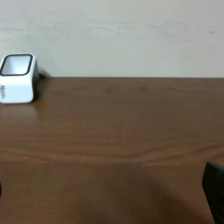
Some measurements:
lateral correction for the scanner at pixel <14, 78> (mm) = left by 186
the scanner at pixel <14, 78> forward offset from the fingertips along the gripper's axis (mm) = 367
